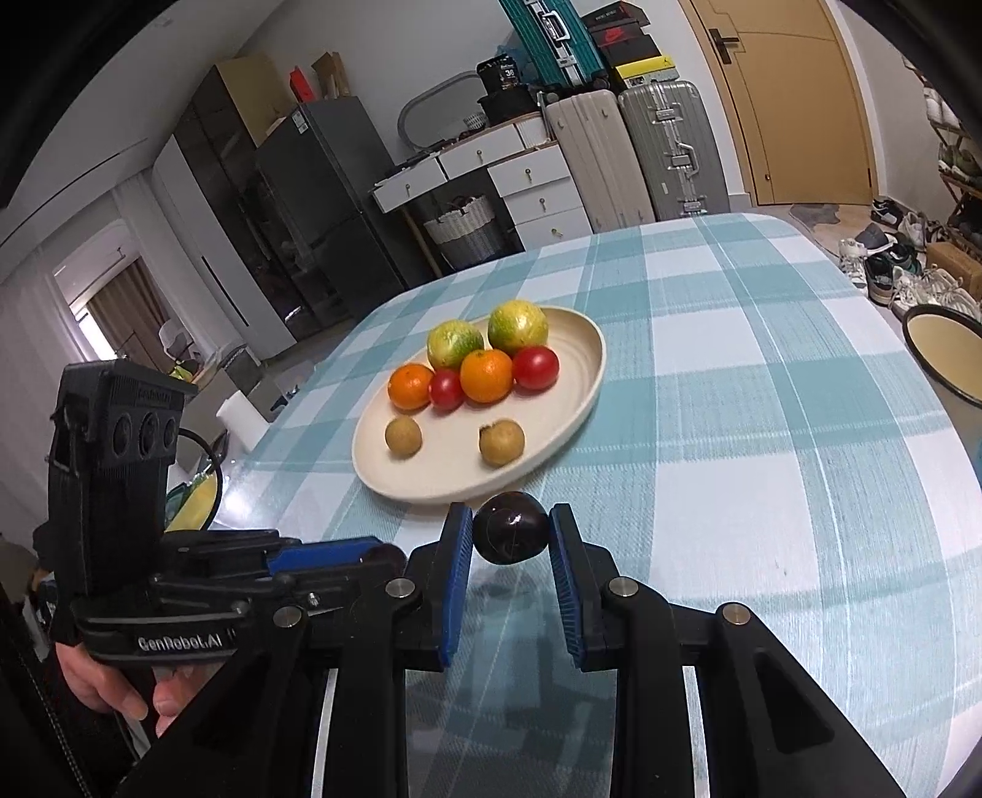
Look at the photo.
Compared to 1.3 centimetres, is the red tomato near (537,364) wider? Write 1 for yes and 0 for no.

1

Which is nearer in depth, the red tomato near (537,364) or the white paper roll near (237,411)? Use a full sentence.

Looking at the red tomato near (537,364) and the white paper roll near (237,411), the camera sits closer to the red tomato.

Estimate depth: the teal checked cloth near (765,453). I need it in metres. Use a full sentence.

The teal checked cloth near (765,453) has a depth from the camera of 0.143 metres.

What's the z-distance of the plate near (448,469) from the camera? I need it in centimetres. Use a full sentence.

The z-distance from the camera to the plate near (448,469) is 22.2 centimetres.

